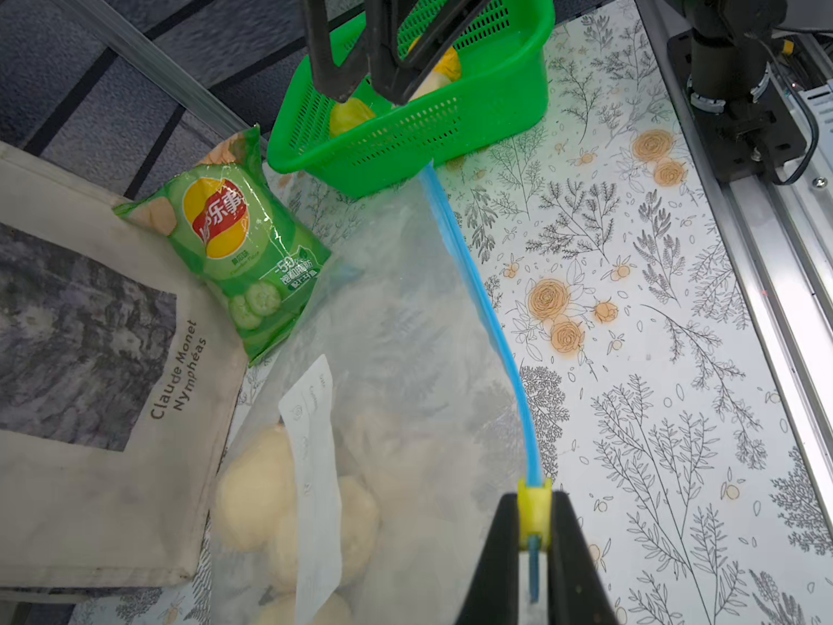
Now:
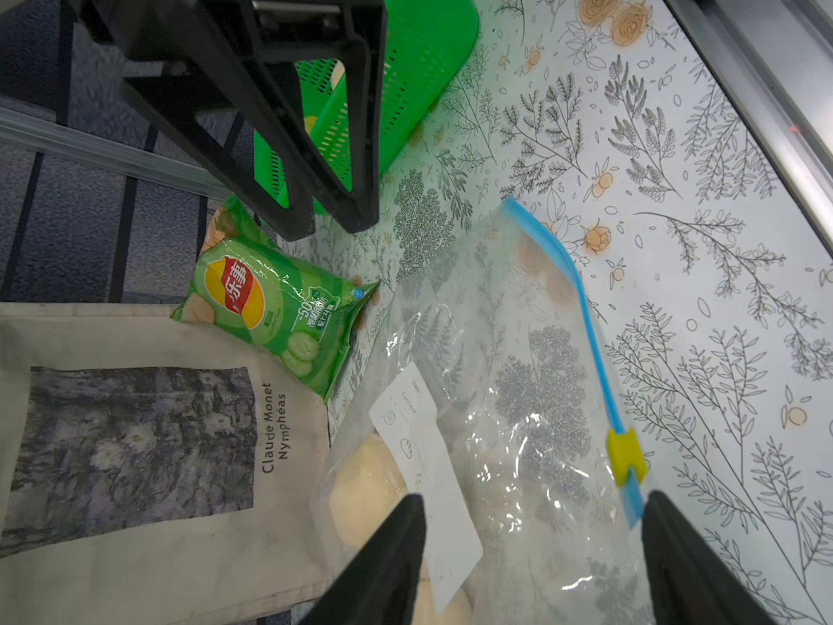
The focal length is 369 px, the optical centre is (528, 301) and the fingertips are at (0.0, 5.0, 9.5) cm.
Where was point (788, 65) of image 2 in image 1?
[769, 251]
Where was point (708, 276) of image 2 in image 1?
[687, 369]
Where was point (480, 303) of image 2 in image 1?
[478, 326]
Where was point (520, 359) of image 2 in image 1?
[506, 386]
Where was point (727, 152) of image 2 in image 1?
[719, 288]
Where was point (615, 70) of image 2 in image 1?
[650, 198]
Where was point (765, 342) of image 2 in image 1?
[720, 431]
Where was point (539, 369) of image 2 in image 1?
[523, 400]
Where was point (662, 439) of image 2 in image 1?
[623, 488]
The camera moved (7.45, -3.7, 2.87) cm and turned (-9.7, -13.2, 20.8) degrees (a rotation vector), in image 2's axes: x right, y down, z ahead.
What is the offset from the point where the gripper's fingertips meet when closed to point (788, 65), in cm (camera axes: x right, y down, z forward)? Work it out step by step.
In image 1: (769, 251)
Lens distortion: small
With the camera's turn undone = (769, 251) rotated by (9.7, 13.2, -20.8) degrees = (877, 42)
Parallax in x = 877 - 788 = 89 px
Pixels from centre = 877 - 528 = 349 px
Depth = (focal length · move right - pixels from centre · move ahead) / parallax = (369 · 7.45 - 349 · 2.87) / 89 = (2749.05 - 1001.63) / 89 = 1747.42 / 89 = 19.6 cm
Right of the camera ≈ 13.8 cm
Down from the camera ≈ -11.7 cm
From the fingertips = (right, down, depth) - fingertips = (13.8, -11.7, 19.6) - (0.0, 5.0, 9.5) = (13.8, -16.7, 10.1) cm
Between the fingers? no
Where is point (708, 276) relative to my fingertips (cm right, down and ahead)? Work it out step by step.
In image 1: (687, 369)
Lens distortion: small
With the camera's turn undone = (687, 369) rotated by (9.7, 13.2, -20.8) degrees = (803, 226)
Parallax in x = 803 - 708 = 95 px
Pixels from centre = 803 - 528 = 275 px
Depth = (focal length · move right - pixels from centre · move ahead) / parallax = (369 · 7.45 - 275 · 2.87) / 95 = (2749.05 - 789.25) / 95 = 1959.8 / 95 = 20.6 cm
Right of the camera = (x - centre x) · depth / focal length = (708 - 528) · 20.6 / 369 = 10.0 cm
Down from the camera = (y - centre y) · depth / focal length = (276 - 301) · 20.6 / 369 = -1.4 cm
From the fingertips = (right, down, depth) - fingertips = (10.0, -1.4, 20.6) - (0.0, 5.0, 9.5) = (10.0, -6.4, 11.1) cm
Between the fingers? no
